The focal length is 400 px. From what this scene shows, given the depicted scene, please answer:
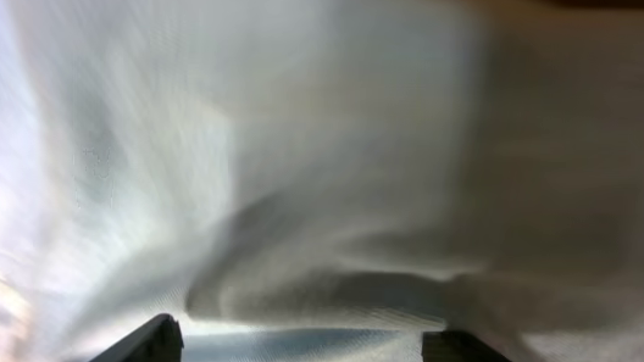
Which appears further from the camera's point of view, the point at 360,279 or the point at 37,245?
the point at 37,245

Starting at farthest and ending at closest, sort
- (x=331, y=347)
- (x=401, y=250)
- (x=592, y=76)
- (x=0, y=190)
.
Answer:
1. (x=0, y=190)
2. (x=331, y=347)
3. (x=401, y=250)
4. (x=592, y=76)

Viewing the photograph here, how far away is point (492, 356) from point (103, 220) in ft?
0.375

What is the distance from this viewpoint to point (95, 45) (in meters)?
0.090

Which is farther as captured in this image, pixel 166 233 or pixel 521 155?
pixel 166 233

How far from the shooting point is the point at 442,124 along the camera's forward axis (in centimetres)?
7.2

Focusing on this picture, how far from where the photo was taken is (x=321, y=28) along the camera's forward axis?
0.234 feet

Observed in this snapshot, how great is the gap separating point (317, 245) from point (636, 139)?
0.064 meters

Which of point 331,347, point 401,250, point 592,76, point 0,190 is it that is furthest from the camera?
point 0,190

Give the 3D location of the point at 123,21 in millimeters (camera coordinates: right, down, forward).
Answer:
(-43, -35, 84)

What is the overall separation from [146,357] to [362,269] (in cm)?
5.0

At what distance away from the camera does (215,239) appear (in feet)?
0.356

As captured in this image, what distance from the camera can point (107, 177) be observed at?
0.111 m

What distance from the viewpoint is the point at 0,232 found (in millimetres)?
151

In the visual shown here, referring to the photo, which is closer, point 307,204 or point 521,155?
point 521,155

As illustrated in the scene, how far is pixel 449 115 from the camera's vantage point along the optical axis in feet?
0.233

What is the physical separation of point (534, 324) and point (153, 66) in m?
0.101

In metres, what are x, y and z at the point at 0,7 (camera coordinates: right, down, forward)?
(-0.079, -0.043, 0.094)

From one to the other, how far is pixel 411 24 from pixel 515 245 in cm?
4.7

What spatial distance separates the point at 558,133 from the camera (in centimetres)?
6.7

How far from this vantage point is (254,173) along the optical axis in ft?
0.304

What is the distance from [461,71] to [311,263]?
5.8 cm

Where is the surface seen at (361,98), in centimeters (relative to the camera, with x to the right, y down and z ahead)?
(0.7, -1.5, 7.5)
